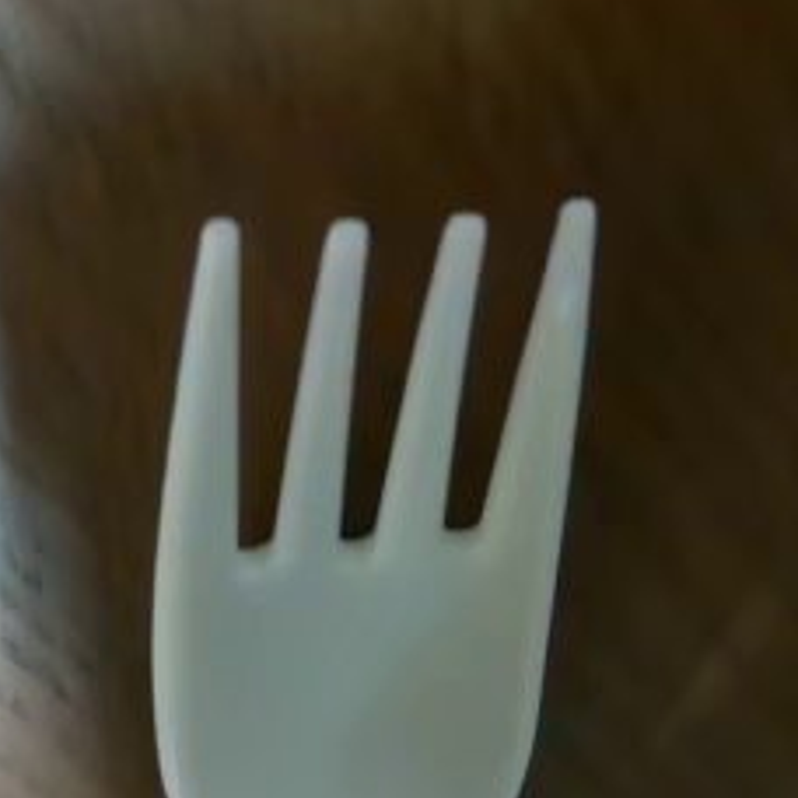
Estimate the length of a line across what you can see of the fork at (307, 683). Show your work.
Actual size ≈ 2.6 cm
Edges: (155, 666), (537, 709)
Size in pixels = √((537 − 155)² + (709 − 666)²) = 384 px
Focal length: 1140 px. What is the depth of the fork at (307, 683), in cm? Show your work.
Depth = focal length × actual size ÷ size in pixels = 1140 × 2.6 ÷ 384 = 7.7 cm
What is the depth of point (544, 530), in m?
0.071
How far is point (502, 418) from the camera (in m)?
0.068
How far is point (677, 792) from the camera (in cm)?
8.8
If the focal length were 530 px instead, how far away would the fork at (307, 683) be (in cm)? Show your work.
Depth = focal length × actual size ÷ size in pixels = 530 × 2.6 ÷ 384 = 3.6 cm
